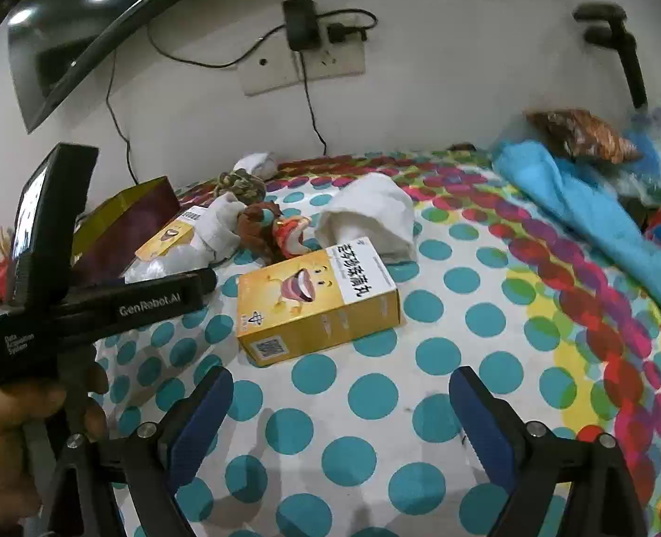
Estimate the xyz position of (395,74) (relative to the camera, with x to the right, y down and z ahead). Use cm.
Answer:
(7.9, -25.0, 30.2)

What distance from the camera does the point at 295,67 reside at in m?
0.312

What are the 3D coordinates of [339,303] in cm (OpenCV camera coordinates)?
(0.4, 1.7, 14.2)

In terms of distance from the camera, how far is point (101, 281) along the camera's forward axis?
0.840 feet

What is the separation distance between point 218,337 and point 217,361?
0.020 m

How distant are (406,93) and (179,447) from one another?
0.402m

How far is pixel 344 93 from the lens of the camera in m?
0.333

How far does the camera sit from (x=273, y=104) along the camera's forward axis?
0.358 m

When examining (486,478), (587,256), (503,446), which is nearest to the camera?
(503,446)

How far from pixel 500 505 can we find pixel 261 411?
0.415ft

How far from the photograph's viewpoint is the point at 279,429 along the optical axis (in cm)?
12.6

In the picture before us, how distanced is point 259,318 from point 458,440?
0.378ft

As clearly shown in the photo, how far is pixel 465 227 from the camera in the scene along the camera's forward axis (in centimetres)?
21.6

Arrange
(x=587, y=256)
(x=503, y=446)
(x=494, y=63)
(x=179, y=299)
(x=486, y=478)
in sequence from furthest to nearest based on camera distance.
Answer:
(x=494, y=63), (x=587, y=256), (x=179, y=299), (x=486, y=478), (x=503, y=446)

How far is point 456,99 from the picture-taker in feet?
1.001

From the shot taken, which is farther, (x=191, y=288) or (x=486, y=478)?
(x=191, y=288)

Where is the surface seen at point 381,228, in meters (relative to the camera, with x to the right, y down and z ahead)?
(0.032, -0.026, 0.181)

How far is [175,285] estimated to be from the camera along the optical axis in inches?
5.43

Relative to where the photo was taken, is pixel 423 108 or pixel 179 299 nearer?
pixel 179 299

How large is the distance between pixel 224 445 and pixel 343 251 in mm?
130

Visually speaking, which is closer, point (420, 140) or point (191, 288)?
point (191, 288)

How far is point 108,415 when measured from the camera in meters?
0.143

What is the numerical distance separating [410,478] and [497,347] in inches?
3.25
